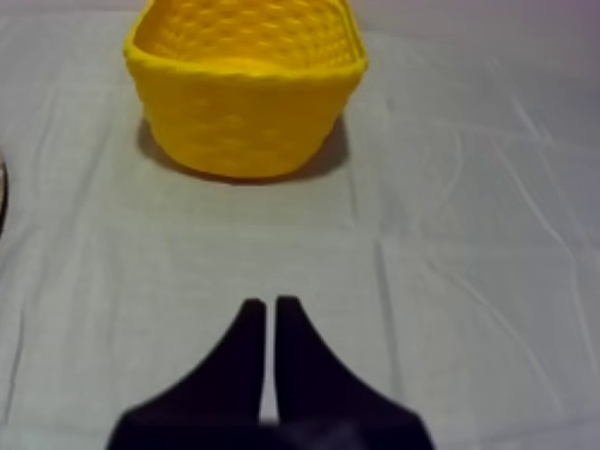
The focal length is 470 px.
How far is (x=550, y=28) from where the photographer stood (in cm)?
60.5

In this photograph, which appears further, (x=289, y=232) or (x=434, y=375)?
(x=289, y=232)

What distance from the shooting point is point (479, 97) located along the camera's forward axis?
1.762 ft

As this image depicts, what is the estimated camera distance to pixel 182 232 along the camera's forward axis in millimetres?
329

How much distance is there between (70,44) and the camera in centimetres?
48.5

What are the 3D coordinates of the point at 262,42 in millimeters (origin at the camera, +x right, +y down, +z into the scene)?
(-39, -197, 475)

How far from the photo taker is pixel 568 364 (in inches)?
11.78

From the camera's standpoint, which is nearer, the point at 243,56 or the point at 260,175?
the point at 260,175

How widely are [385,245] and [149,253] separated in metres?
0.17

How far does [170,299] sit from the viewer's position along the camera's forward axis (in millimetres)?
291

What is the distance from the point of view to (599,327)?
32.6cm

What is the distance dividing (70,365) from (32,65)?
0.38m

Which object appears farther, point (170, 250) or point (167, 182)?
point (167, 182)

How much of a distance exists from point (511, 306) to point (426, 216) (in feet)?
0.34

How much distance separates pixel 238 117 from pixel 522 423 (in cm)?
28.5

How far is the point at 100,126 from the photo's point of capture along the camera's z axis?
393 mm

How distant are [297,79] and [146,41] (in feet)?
0.49

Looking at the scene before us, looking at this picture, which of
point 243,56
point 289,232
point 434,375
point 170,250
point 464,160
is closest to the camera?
point 434,375

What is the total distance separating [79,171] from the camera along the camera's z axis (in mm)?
352

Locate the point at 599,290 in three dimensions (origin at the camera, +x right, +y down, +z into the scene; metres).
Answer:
(0.271, 0.059, 0.355)

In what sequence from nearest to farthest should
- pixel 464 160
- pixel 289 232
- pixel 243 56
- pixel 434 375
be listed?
pixel 434 375 < pixel 289 232 < pixel 464 160 < pixel 243 56

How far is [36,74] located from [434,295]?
460mm

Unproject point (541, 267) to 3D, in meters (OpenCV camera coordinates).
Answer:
(0.208, 0.036, 0.361)
